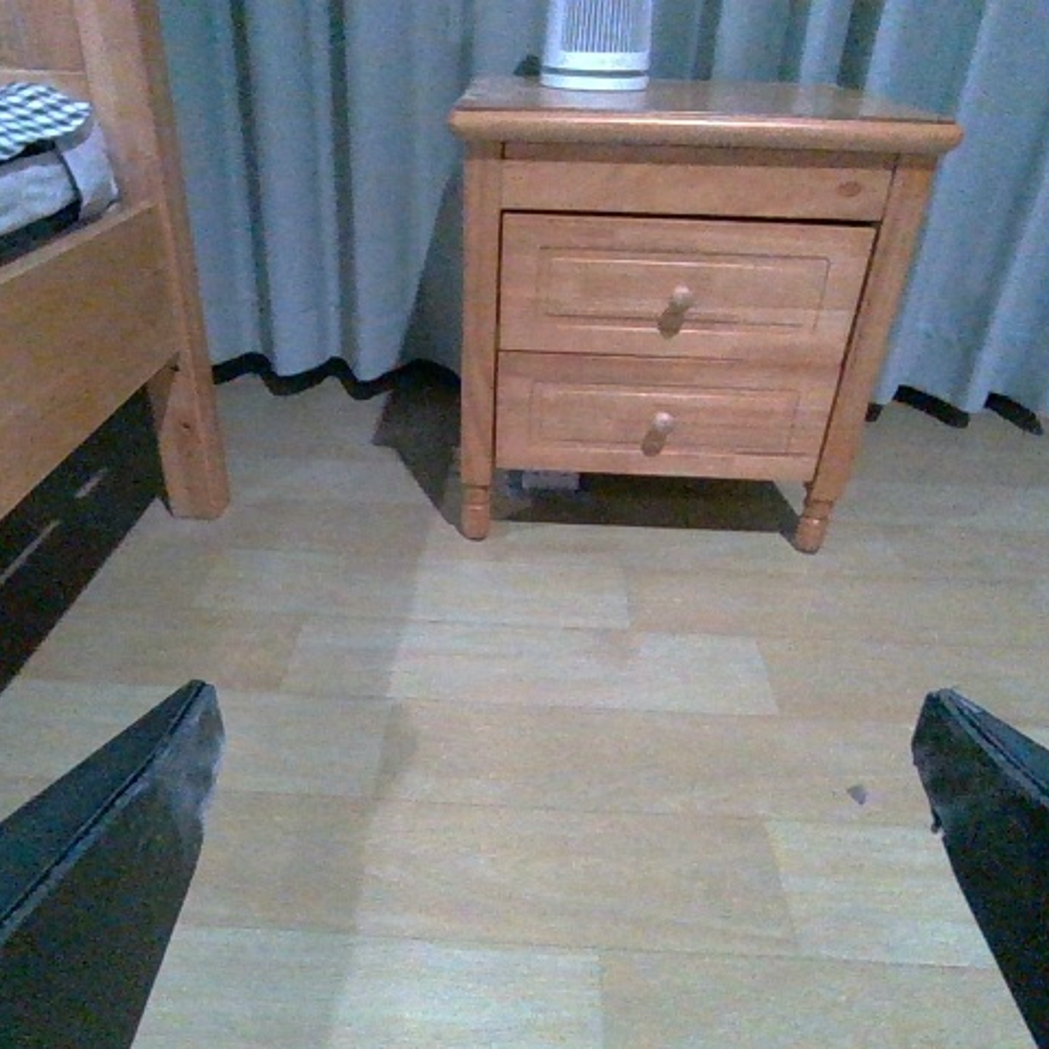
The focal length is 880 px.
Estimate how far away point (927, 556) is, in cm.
106.2
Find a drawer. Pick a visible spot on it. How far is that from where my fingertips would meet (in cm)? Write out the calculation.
Where the fingertips would meet: at (563, 720), depth: about 10.2 cm
Drawer: at (765, 293), depth: about 87.4 cm
Forward = object depth - fingertip depth = 87.4 - 10.2 = 77.2 cm
Right of the fingertips: about 27.2 cm
Down from the fingertips: about -26.6 cm
Distance = sqrt(forward^2 + right^2 + down^2) = sqrt(77.2^2 + 27.2^2 + (-26.6)^2) = 86.1 cm
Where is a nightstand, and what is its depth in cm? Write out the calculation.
Location: (689, 250)
Edges: (463, 305), (891, 322)
Span in pixels = sqrt((891 - 463)^2 + (322 - 305)^2) = 428 px
Physical span: about 43.4 cm
Depth = focal length * physical span / span in pixels = 880 * 43.4 / 428 = 89.2 cm
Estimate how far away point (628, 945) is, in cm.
61.6
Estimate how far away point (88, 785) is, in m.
0.079
